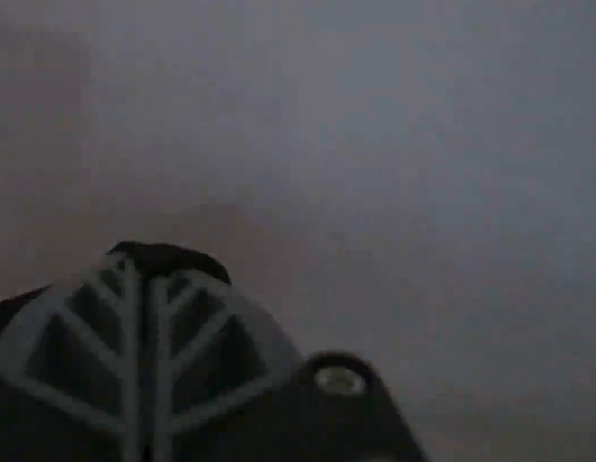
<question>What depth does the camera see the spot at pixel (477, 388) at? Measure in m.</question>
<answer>The depth is 0.515 metres.</answer>
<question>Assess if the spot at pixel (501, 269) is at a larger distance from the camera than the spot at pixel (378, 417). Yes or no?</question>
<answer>yes</answer>
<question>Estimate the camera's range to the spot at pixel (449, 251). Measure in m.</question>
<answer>The spot at pixel (449, 251) sits about 0.446 metres away.</answer>
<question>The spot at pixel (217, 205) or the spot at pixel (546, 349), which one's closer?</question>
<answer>The spot at pixel (217, 205), by the look of it.</answer>
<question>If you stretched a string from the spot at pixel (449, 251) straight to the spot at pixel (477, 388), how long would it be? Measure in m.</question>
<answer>Best guess: 0.142 metres.</answer>
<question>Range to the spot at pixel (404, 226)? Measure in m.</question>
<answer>Approximately 0.435 metres.</answer>
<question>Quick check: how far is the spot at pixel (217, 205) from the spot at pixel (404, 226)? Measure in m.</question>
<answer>They're about 0.138 metres apart.</answer>
